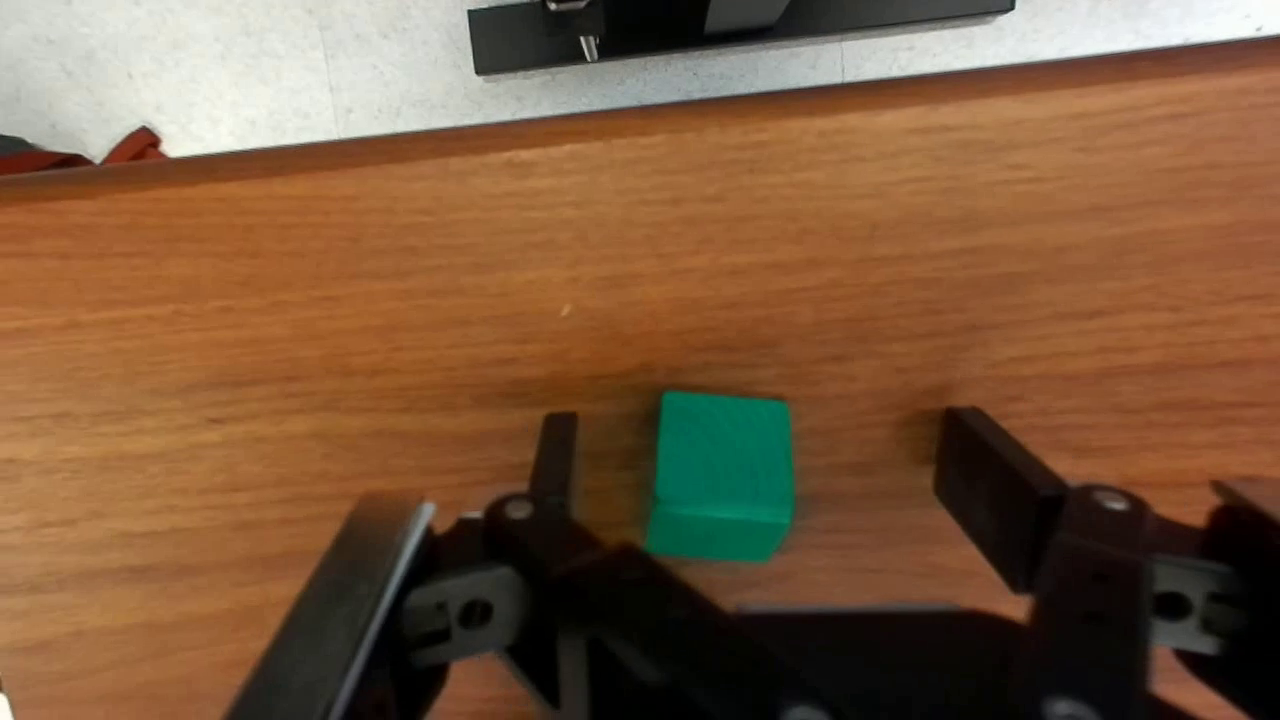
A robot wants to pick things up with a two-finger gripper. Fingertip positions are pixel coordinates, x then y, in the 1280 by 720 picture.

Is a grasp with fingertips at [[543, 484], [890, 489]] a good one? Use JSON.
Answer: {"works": true}

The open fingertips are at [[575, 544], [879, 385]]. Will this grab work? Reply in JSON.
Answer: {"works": true}

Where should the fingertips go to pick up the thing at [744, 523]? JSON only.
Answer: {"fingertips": [[602, 469], [835, 483]]}

